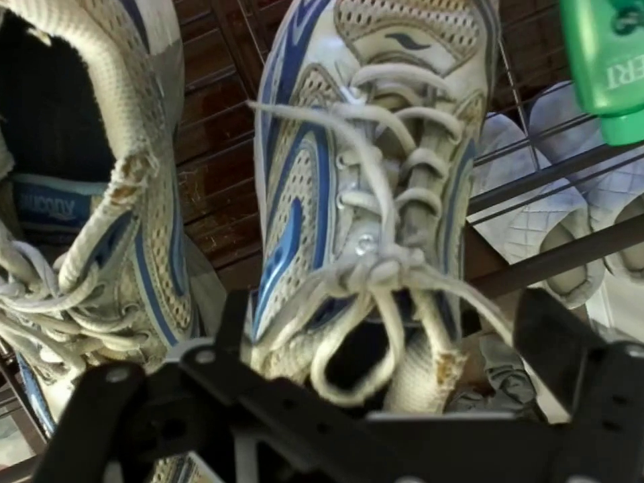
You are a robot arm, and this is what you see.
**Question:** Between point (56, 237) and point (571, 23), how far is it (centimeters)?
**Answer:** Approx. 26.5cm

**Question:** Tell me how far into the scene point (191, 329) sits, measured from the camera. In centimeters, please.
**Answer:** Approx. 21.3cm

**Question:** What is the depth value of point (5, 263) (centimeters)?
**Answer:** Approx. 16.7cm

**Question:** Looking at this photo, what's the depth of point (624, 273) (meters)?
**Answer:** Approx. 0.600m

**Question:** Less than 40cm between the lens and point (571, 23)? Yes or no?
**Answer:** Yes

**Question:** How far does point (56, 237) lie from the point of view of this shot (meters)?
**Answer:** Approx. 0.197m

